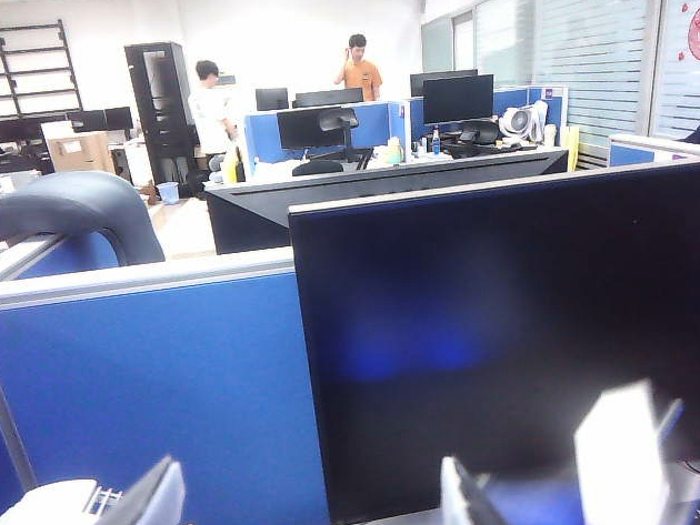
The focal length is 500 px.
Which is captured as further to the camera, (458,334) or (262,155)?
(262,155)

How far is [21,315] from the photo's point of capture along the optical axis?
0.603 meters

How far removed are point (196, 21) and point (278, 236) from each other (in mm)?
5214

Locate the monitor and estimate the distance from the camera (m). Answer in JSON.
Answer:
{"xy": [492, 329], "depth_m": 0.501}

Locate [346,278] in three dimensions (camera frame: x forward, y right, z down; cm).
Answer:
(46.4, -0.4, 1.4)

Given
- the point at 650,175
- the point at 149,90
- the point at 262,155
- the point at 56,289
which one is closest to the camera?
the point at 650,175

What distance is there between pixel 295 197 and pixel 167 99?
14.723 ft

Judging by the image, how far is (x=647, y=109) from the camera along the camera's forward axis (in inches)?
122.61

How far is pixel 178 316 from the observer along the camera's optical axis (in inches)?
24.56

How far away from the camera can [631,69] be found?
3.187m

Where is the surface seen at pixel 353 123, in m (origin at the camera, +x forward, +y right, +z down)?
(3.252, 0.025, -0.896)

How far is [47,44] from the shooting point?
5.172m

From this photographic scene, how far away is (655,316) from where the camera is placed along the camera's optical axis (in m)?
0.524

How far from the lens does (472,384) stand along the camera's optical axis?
0.520 metres

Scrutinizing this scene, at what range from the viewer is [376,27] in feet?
17.951

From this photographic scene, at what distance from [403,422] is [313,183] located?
17.80 inches

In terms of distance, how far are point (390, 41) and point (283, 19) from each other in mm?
1161
